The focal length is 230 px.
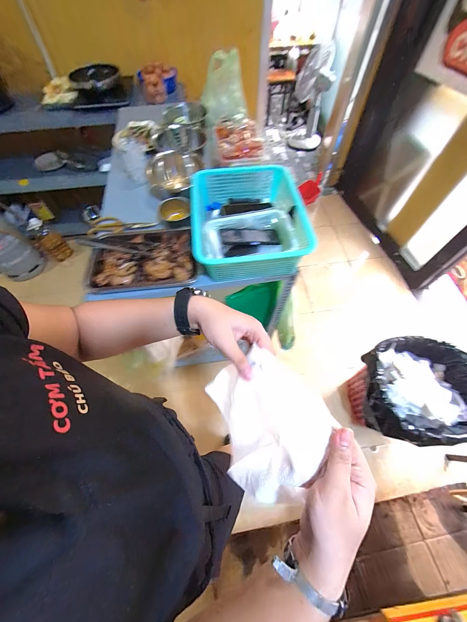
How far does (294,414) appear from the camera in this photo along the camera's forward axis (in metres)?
0.291

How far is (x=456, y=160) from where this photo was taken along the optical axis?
1.343 metres

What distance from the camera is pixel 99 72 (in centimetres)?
144.8

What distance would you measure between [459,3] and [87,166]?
2.195 m

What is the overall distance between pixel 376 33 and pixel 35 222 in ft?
8.543

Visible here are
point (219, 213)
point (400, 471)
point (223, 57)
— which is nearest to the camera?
point (219, 213)

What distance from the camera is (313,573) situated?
210 mm

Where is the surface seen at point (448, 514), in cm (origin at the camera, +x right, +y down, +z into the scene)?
(99.4, 94.3, 107.2)

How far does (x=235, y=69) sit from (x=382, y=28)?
4.724ft

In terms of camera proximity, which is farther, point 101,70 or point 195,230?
point 101,70

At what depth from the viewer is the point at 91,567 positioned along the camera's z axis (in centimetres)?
16.8

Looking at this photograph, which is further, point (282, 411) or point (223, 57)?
point (223, 57)

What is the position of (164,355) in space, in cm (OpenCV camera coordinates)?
(-28.1, 18.4, 94.6)

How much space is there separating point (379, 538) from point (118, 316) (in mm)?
1447

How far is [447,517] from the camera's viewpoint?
1065 millimetres

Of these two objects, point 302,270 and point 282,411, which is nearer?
point 282,411

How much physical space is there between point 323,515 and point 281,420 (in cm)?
9.9

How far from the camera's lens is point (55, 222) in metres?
1.870

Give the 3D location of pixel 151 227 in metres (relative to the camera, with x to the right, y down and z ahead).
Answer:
(-0.253, -0.259, 0.717)

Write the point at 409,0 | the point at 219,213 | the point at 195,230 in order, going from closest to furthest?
the point at 195,230 < the point at 219,213 < the point at 409,0

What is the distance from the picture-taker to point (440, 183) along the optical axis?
4.782 ft

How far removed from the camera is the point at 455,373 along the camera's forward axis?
0.974m

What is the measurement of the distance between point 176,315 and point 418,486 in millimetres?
1479
